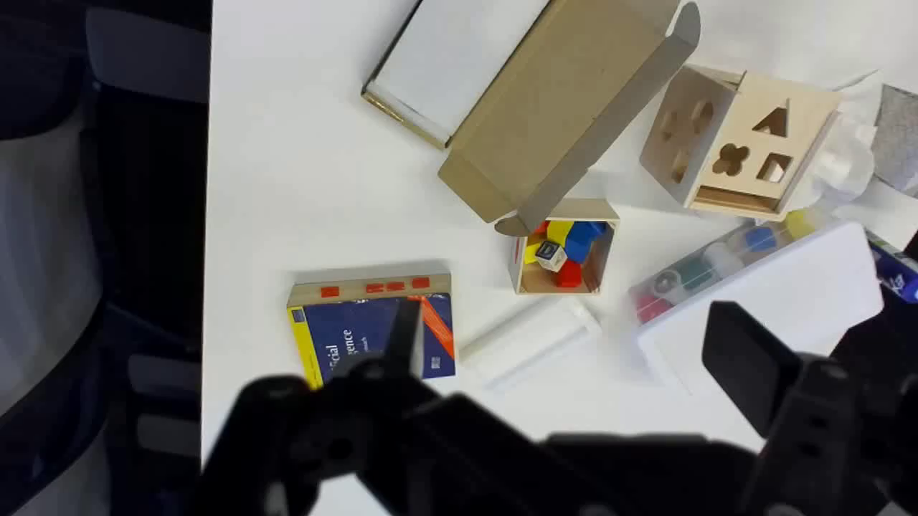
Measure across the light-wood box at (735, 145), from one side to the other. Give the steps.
True size ≈ 15.8 cm
Edge pixels: (721, 211), (752, 73)
Apparent size = √((752 - 721)² + (211 - 73)²) = 141 px
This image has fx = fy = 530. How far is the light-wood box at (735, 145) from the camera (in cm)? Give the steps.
Depth = focal length × true size / apparent size = 530 × 15.8 / 141 = 59.4 cm
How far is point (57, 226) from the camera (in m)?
0.87
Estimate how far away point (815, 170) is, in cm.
72.8
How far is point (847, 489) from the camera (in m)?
0.08
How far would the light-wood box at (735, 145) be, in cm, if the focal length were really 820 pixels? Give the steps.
Depth = focal length × true size / apparent size = 820 × 15.8 / 141 = 91.9 cm
